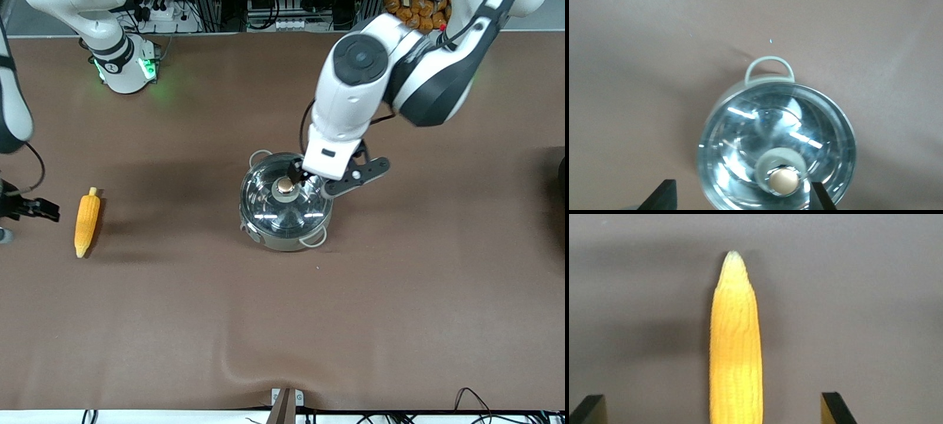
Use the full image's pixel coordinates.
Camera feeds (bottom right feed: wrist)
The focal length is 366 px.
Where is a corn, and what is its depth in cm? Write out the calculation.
Pixel: (737, 358)
Edge pixels: (709, 360), (762, 359)
Span in the image = sqrt((762 - 709)^2 + (360 - 359)^2) = 53 px
Physical span ≈ 4.7 cm
Depth = focal length * physical span / span in the image = 366 * 4.7 / 53 = 32.5 cm
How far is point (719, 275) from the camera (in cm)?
34.9
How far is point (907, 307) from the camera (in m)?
0.36
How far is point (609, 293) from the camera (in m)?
0.35
